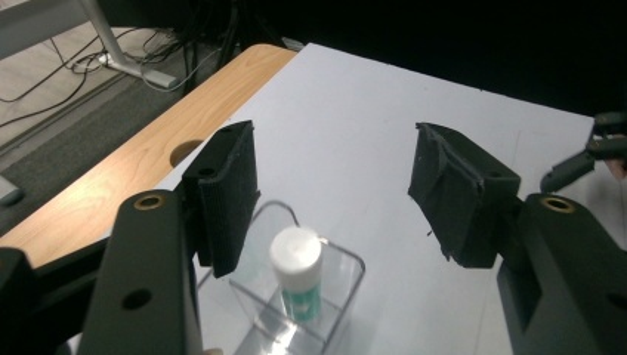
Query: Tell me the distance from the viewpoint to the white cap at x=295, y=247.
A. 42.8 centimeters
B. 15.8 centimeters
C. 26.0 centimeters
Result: B
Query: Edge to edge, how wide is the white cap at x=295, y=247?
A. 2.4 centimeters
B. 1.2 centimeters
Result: A
